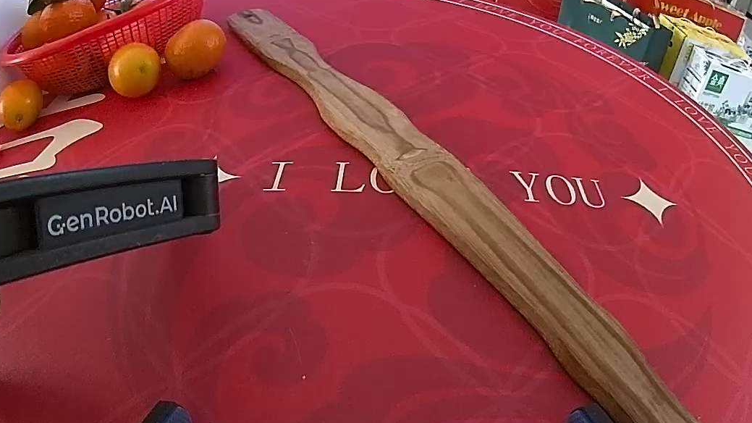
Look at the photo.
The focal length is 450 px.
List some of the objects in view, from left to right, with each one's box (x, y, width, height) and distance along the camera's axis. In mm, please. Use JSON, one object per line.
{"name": "orange fruit", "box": [20, 12, 25, 38], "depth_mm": 213}
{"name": "orange fruit", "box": [108, 43, 53, 55], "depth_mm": 205}
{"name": "orange fruit", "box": [164, 19, 62, 61], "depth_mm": 211}

